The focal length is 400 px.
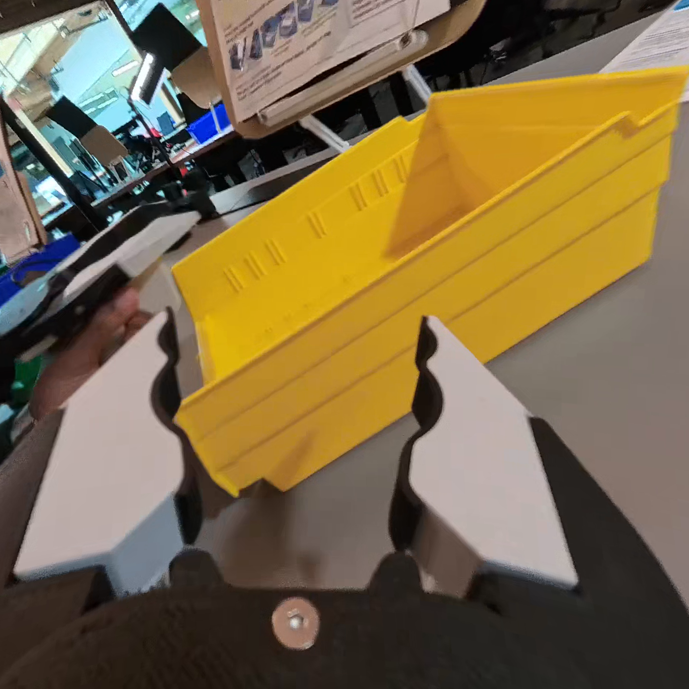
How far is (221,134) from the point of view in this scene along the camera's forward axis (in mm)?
2108

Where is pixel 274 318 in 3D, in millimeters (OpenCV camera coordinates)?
(-73, -26, 391)

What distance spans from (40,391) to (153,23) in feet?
7.058

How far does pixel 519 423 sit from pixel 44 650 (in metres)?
0.088

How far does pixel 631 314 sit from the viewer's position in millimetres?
245

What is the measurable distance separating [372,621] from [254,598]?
1.5 centimetres

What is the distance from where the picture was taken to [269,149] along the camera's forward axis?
2.356 metres

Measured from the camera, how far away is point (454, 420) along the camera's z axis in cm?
8.9

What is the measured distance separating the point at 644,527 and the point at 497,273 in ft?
0.401

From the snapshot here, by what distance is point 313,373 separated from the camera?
0.662ft

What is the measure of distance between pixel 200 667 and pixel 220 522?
0.229 m

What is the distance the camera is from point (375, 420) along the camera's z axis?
240mm

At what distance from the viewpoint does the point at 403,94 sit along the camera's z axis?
2.039 m

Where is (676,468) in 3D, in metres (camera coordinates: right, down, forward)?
(0.133, 0.051, 0.182)

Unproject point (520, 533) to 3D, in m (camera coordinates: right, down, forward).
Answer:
(0.027, 0.030, 0.068)

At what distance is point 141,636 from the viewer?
0.150 feet

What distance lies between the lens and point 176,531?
0.222 feet

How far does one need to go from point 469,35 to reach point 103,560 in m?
2.522
